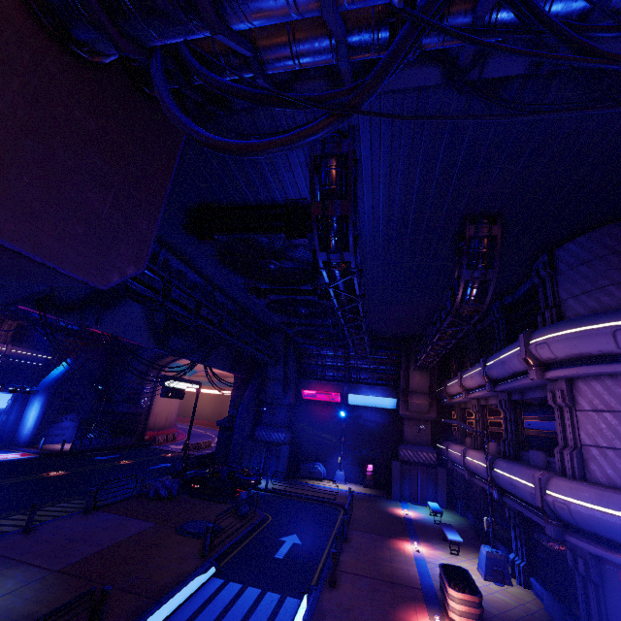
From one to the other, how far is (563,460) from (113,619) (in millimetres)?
13964

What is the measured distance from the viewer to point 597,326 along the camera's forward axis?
8805 millimetres

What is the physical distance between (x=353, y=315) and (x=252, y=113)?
27.8 ft

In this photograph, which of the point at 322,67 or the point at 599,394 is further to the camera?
the point at 599,394

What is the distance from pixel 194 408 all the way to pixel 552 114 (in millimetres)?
29271

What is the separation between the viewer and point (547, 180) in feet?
29.0

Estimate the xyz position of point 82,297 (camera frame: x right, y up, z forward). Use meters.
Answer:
(-10.14, 0.58, 13.84)

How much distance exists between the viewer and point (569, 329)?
945 centimetres

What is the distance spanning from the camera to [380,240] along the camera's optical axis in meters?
12.7

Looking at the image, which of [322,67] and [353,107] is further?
[322,67]

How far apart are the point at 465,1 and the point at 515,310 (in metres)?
14.2

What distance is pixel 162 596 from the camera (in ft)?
30.9

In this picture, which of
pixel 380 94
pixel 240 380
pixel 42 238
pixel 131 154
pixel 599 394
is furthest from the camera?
pixel 240 380

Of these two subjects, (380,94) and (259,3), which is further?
(380,94)

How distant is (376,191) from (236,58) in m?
5.76

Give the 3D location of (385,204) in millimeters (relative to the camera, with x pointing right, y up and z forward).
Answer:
(2551, 3604, 10531)

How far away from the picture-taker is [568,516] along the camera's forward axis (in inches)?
344

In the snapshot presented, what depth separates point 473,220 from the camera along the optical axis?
35.1ft

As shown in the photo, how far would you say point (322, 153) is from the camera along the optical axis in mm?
7852

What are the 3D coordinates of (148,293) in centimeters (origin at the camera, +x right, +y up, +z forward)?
(-649, 68, 1248)

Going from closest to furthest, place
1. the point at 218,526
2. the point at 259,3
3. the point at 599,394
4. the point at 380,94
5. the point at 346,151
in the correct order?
the point at 259,3, the point at 380,94, the point at 346,151, the point at 599,394, the point at 218,526

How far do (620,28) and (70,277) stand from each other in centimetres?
786

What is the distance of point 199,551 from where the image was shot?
12430mm
